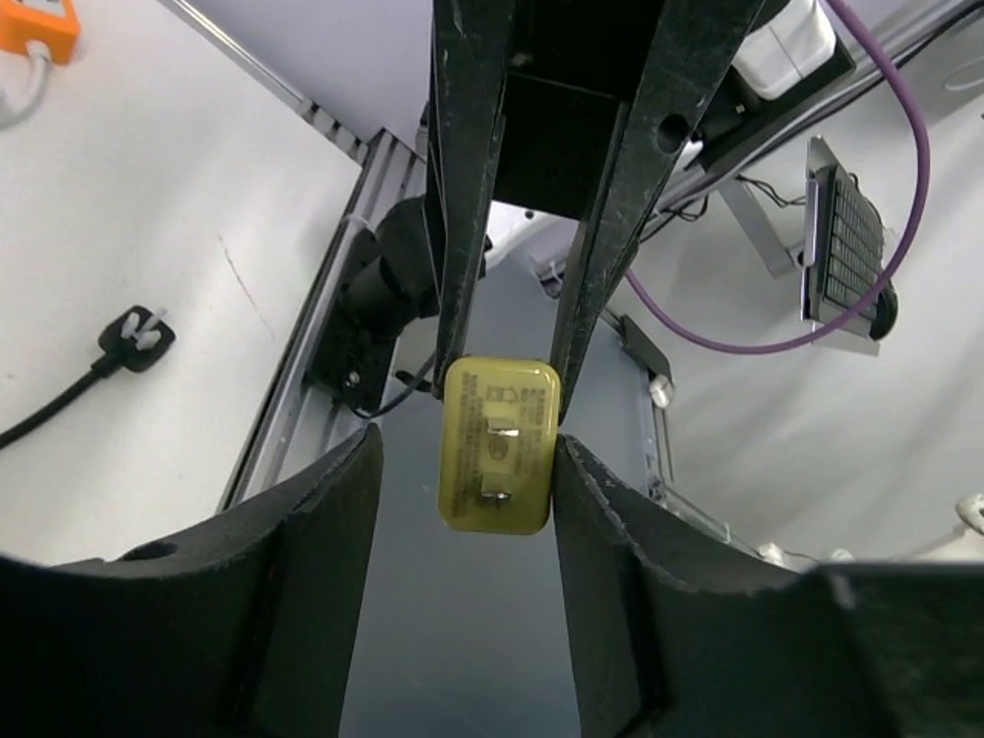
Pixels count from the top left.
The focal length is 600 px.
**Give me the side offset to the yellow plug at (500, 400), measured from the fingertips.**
right by 8 millimetres

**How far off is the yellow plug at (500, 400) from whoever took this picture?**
around 138 millimetres

